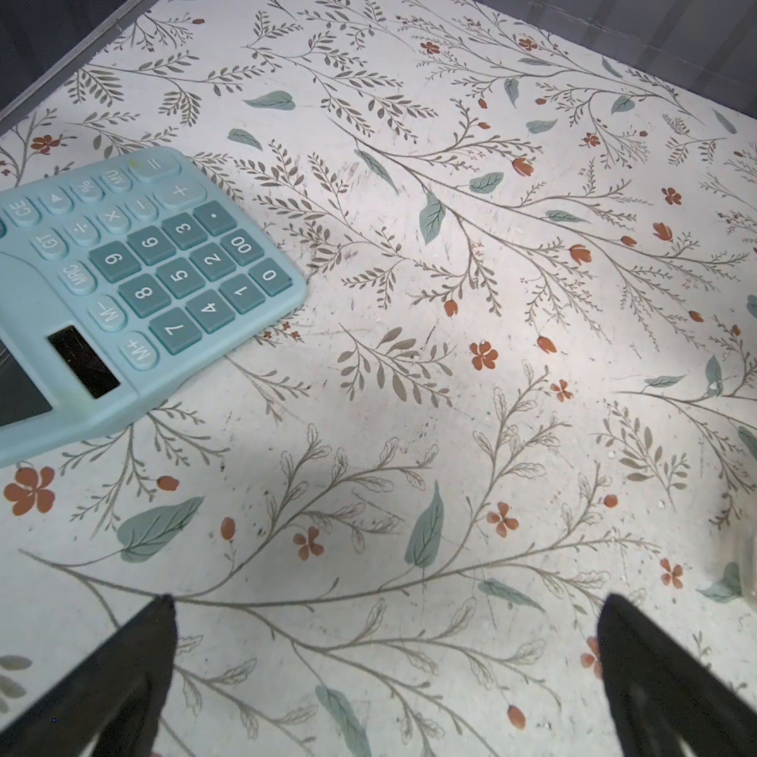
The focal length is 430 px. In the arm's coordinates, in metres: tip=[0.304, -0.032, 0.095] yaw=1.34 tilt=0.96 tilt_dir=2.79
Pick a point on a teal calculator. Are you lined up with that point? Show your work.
Teal calculator: pixel (38, 306)
Where the gripper would land if it went straight down: (346, 622)
Gap right in the picture ≈ -0.129 m
Gap up in the picture ≈ 0.106 m
Picture right, in the arm's axes = (cos(yaw), sin(yaw)) = (cos(1.34), sin(1.34)) = (0.229, 0.973)
Picture up, in the arm's axes = (-sin(yaw), cos(yaw)) = (-0.973, 0.229)
Move = gap right × picture right + gap up × picture up = -0.129 × (0.229, 0.973) + 0.106 × (-0.973, 0.229) = (-0.133, -0.101) m
New position = tip + move = (0.304, -0.032) + (-0.133, -0.101) = (0.171, -0.133) m
Length of the move = √((-0.133)² + (-0.101)²) = 0.167 m
Lined up (within 0.02 m)? 0.167 ≥ 0.02, so no
